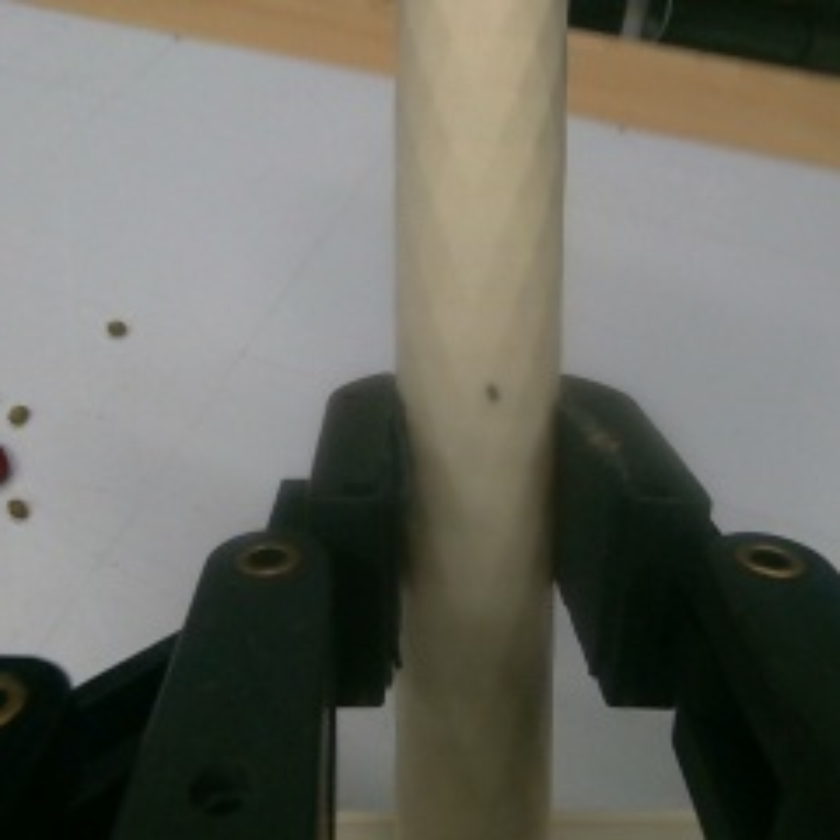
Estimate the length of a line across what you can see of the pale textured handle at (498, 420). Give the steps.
Physical size ≈ 1.7 cm
Opposite edges: (407, 420), (551, 420)
Size in pixels = 551 − 407 = 144 px
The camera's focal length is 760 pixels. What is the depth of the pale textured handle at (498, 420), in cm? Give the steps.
Distance from the camera = focal length × physical size ÷ size in pixels = 760 × 1.7 ÷ 144 = 9.0 cm
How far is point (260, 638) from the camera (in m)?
0.062
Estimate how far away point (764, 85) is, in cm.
33.2
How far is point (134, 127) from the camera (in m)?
0.300
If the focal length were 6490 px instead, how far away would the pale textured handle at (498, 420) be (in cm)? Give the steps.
Distance from the camera = focal length × physical size ÷ size in pixels = 6490 × 1.7 ÷ 144 = 76.6 cm
